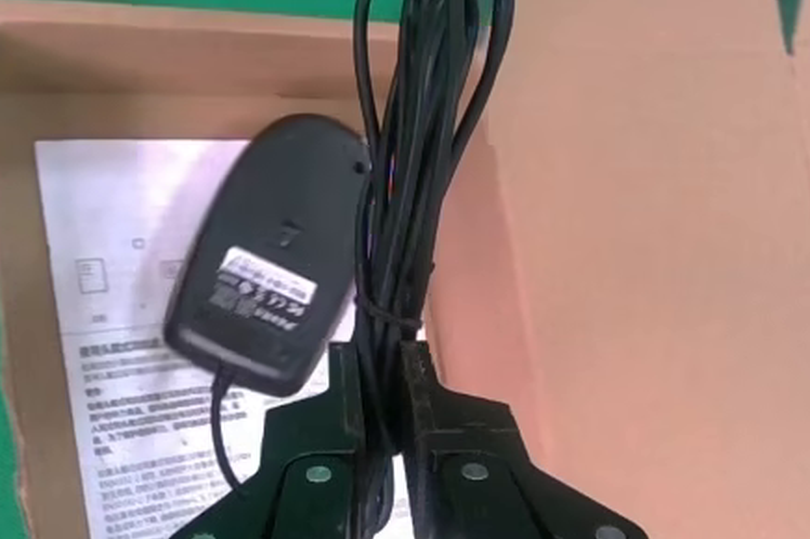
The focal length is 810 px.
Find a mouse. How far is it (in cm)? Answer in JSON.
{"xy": [268, 259], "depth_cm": 29.2}
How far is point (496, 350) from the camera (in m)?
0.305
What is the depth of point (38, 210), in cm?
27.5
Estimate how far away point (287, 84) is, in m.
0.298
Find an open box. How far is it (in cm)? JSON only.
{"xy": [2, 244], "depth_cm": 26.9}
